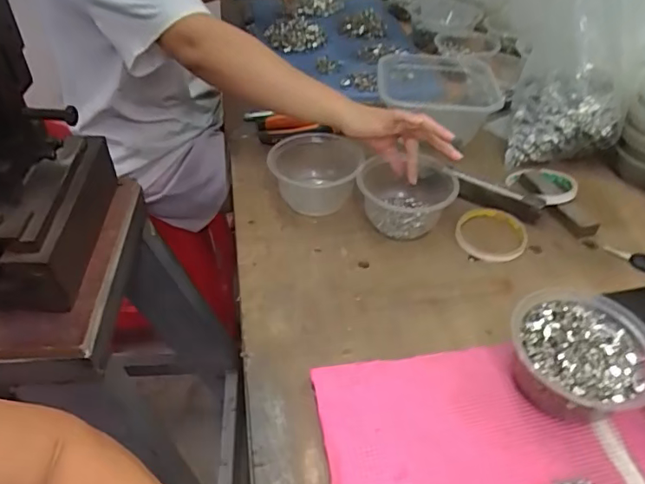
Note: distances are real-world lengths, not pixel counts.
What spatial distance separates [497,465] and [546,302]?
145 millimetres

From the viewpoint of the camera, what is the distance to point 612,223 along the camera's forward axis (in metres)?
0.620

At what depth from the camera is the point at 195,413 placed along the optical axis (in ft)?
3.961

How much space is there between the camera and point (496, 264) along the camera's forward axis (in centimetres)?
57.8

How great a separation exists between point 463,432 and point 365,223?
0.882 ft

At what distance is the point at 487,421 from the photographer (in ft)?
1.382

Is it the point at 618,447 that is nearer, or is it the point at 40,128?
the point at 618,447

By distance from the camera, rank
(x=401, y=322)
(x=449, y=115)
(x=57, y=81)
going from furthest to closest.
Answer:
(x=57, y=81)
(x=449, y=115)
(x=401, y=322)

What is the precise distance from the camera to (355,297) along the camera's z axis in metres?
0.526

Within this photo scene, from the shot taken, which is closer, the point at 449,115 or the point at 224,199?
the point at 449,115

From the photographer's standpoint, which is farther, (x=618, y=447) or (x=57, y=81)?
(x=57, y=81)

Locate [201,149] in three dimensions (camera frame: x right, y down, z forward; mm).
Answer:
(-234, -178, 978)

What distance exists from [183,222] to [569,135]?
0.714m

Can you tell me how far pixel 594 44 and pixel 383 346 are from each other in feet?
1.663

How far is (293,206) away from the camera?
2.044 feet

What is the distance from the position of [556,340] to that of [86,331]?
455 millimetres

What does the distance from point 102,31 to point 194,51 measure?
0.178 metres

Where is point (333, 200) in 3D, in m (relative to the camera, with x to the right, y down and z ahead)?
(0.013, -0.049, 0.607)

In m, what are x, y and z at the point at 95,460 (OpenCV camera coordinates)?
(-0.148, 0.142, 0.330)

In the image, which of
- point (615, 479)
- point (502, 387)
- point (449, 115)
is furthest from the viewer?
point (449, 115)

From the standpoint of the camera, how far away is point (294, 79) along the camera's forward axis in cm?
65.5

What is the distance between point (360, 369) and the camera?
449 mm

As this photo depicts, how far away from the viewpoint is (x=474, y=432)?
1.362 feet
